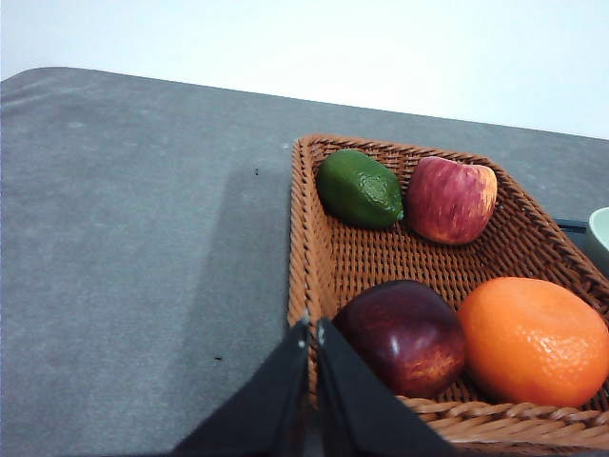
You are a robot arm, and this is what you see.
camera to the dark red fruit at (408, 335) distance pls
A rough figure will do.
around 20 cm

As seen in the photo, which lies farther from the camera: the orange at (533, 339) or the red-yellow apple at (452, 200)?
the red-yellow apple

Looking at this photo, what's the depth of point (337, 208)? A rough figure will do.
around 37 cm

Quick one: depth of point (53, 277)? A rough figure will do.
around 29 cm

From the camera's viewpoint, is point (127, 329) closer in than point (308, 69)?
yes

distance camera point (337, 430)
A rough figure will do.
around 8 cm

